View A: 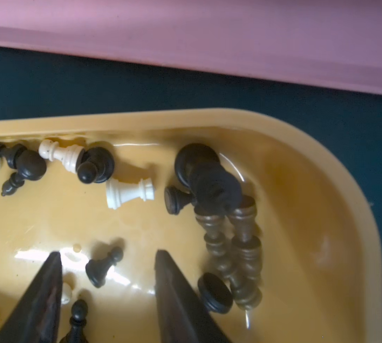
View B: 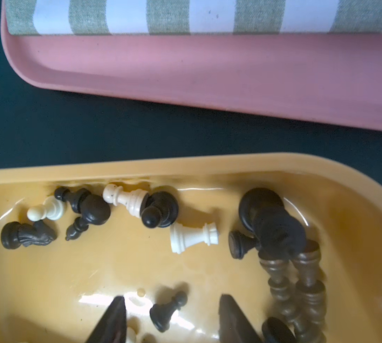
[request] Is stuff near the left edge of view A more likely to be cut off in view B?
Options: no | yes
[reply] no
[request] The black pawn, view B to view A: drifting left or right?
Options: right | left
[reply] left
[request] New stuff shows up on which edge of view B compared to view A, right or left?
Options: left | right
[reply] left
